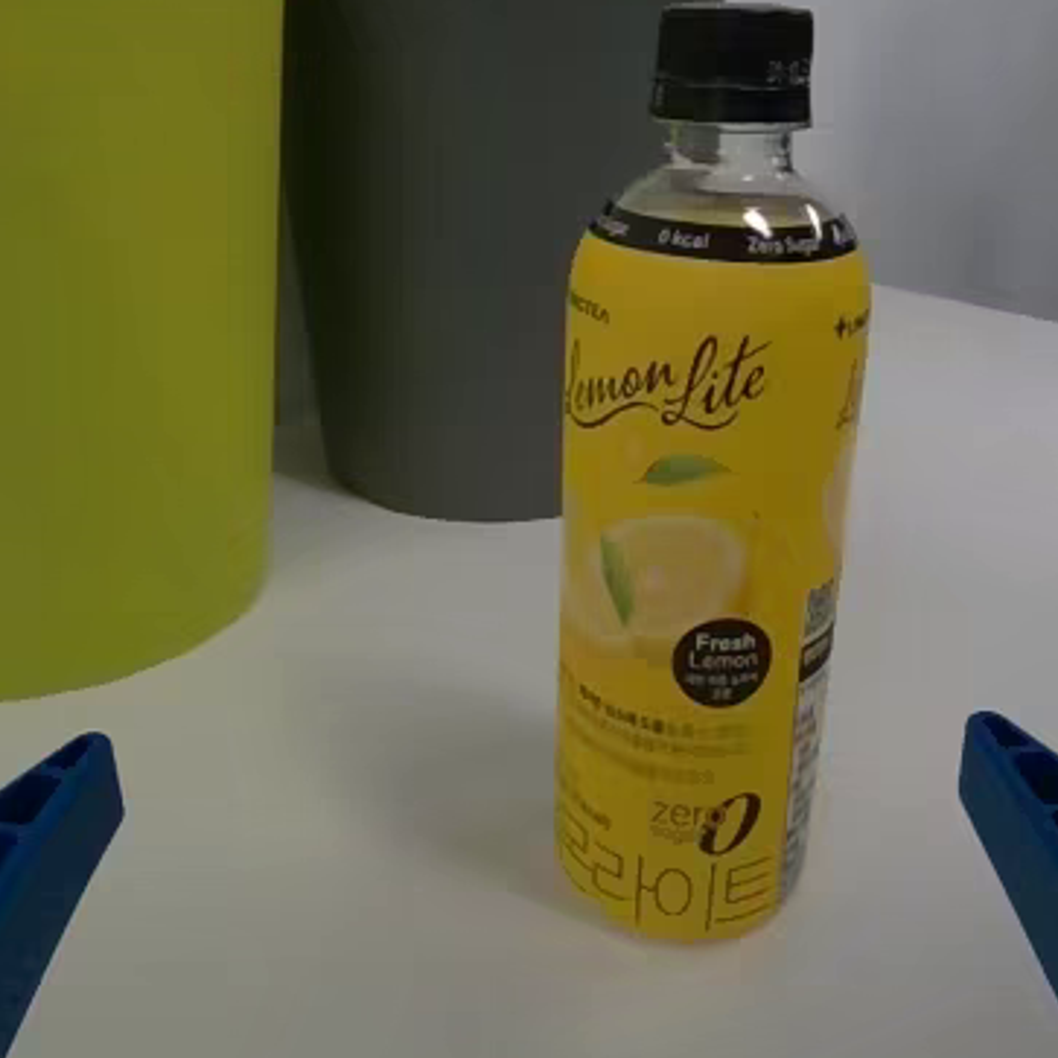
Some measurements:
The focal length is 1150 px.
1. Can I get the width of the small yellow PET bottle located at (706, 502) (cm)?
6.0
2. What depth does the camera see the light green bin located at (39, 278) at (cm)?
31.0
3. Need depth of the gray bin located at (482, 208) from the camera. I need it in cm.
42.9
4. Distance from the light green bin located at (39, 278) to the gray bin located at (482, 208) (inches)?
6.7
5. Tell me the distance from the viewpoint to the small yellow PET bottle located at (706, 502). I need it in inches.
8.9
